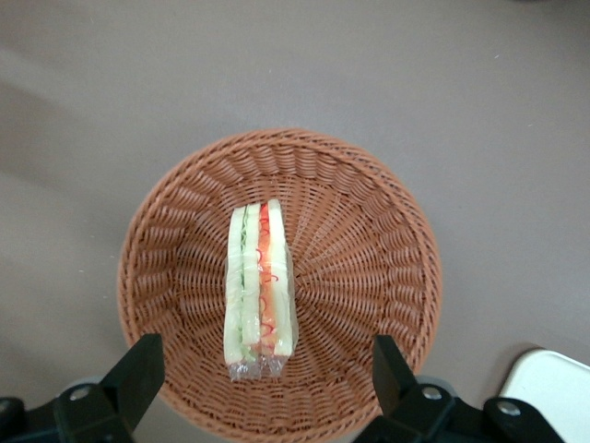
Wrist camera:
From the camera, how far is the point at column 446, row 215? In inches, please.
14.7 inches
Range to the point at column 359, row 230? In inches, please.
14.1 inches
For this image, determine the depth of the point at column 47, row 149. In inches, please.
14.3 inches
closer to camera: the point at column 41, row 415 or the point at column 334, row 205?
The point at column 41, row 415
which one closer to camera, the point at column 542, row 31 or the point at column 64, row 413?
The point at column 64, row 413
